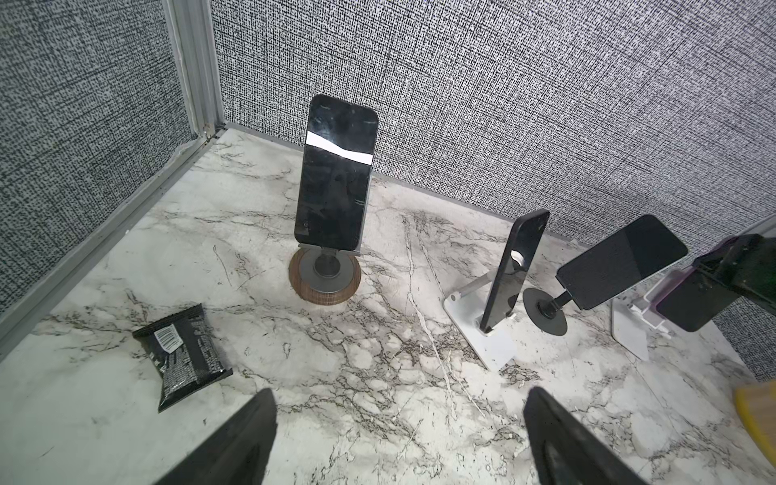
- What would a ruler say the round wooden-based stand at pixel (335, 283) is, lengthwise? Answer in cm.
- 9.1 centimeters, roughly.
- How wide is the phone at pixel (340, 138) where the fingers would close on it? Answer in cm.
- I'd put it at 7.3 centimeters.
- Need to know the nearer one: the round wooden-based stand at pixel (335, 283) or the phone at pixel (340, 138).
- Closer: the phone
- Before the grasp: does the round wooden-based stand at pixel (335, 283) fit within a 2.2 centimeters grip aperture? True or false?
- False.
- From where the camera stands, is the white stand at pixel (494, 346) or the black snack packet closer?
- It's the black snack packet.
